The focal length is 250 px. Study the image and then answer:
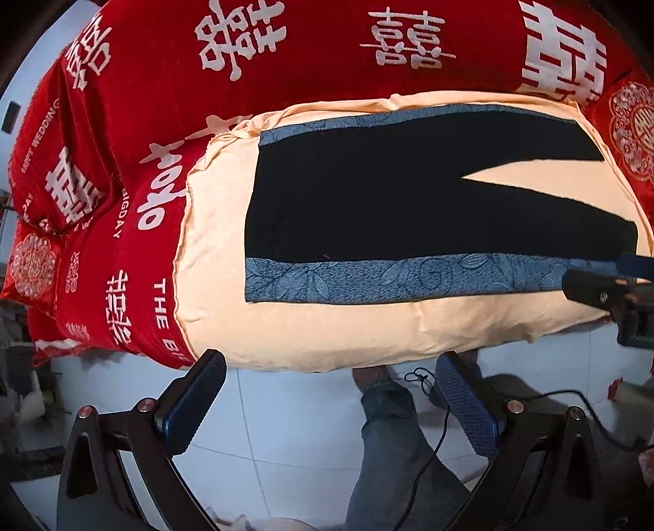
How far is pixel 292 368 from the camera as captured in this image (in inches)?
16.80

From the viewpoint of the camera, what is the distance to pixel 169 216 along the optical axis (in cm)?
47.8

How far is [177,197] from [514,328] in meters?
0.732

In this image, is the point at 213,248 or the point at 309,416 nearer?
the point at 213,248

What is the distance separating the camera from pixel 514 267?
0.972ft

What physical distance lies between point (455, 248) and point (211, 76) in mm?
554

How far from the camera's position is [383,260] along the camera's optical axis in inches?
13.43

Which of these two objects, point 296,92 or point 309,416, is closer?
point 296,92

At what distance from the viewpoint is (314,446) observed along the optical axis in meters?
0.775

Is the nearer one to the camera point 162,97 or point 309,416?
point 162,97

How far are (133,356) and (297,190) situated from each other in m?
1.330

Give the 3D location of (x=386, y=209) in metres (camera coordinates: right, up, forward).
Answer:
(0.084, 0.102, 0.353)

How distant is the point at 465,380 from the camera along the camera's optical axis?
81 millimetres

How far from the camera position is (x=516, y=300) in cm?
30.6

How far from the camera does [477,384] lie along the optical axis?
0.078 m

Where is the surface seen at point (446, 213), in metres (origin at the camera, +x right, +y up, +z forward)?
(0.170, 0.094, 0.329)

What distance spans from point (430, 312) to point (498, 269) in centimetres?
12.2

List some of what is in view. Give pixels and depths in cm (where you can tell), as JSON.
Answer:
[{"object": "red bedspread", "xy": [286, 61]}, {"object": "cream cloth", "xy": [327, 327], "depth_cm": 37.2}]
